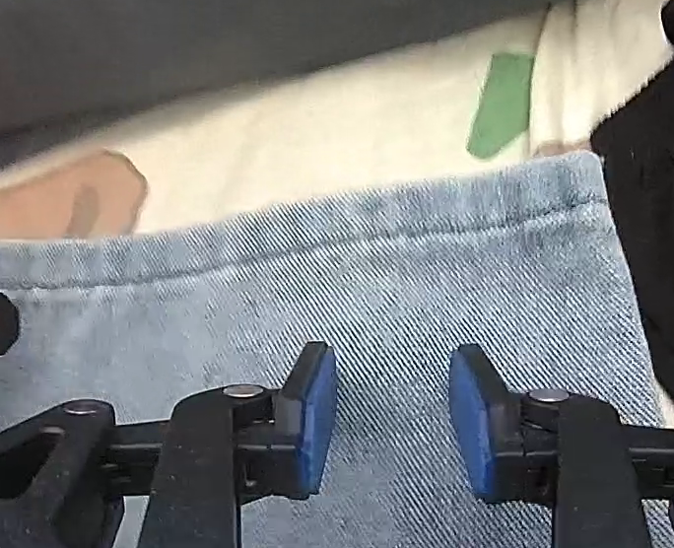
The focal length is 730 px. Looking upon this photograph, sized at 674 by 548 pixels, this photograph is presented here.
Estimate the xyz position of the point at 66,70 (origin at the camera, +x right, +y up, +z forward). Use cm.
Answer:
(-12.2, 8.7, 30.1)

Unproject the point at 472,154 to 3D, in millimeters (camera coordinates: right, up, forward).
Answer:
(50, 44, 266)

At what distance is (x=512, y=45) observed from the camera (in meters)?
0.289

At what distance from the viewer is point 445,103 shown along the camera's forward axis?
28.4 cm

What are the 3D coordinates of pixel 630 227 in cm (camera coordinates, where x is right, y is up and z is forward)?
(9.6, 1.4, 22.7)

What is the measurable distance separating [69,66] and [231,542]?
0.282 meters

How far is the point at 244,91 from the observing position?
1.040 feet

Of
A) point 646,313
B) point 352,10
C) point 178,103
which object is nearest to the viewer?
point 646,313

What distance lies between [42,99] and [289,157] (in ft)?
0.413

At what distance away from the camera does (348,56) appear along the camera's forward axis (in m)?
0.303

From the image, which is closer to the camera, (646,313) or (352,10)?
(646,313)

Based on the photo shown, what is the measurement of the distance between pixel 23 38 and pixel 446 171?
0.190 m

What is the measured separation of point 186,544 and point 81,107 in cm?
29.1

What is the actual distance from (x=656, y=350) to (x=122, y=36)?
9.34 inches

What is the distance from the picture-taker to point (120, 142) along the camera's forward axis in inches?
12.46

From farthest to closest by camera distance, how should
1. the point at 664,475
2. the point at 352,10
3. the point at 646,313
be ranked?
the point at 352,10
the point at 646,313
the point at 664,475

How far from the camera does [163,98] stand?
1.048 ft

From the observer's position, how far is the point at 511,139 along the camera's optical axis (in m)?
0.265

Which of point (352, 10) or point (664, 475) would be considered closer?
point (664, 475)

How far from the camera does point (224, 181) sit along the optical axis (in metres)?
0.289

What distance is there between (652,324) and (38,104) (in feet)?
0.909

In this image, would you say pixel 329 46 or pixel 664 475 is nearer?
pixel 664 475

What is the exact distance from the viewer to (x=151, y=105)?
325mm
